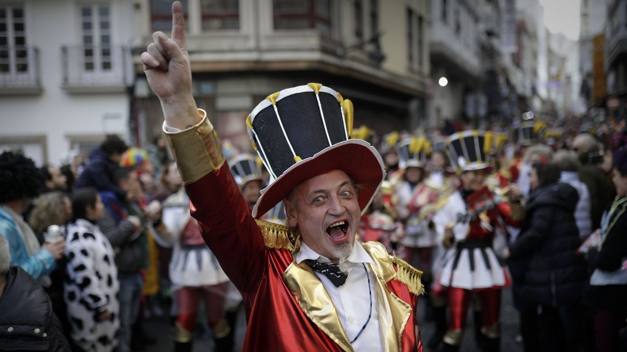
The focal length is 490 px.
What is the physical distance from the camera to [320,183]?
2.27 m

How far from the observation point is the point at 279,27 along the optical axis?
50.9 ft

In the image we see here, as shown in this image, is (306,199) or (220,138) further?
(220,138)

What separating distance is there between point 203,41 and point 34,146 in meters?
6.13

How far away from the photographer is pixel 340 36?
54.7 ft

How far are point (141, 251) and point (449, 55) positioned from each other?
78.9 ft

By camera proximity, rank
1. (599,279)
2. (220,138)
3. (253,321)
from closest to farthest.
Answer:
1. (253,321)
2. (599,279)
3. (220,138)

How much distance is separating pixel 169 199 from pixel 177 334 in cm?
154

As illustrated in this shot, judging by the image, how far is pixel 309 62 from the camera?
15.0 metres

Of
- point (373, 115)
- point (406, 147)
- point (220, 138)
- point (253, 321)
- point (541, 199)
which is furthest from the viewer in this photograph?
point (373, 115)

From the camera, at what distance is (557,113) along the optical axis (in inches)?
2453

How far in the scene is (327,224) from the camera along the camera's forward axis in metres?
2.26

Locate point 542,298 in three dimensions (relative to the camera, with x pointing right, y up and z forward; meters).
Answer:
(2.21, -1.18, 4.77)

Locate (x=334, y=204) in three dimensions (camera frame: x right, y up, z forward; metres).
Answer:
(0.09, -0.13, 2.25)

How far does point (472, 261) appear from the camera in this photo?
17.1 feet

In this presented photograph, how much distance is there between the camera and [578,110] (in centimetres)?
6588

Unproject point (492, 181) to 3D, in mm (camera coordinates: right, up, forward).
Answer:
(2245, -74, 6219)

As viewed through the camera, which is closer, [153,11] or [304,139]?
[304,139]

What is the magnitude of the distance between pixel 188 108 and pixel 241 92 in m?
14.0

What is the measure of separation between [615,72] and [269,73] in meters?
13.9

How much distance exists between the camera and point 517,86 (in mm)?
62688

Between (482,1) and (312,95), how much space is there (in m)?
40.1

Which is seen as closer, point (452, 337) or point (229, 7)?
point (452, 337)
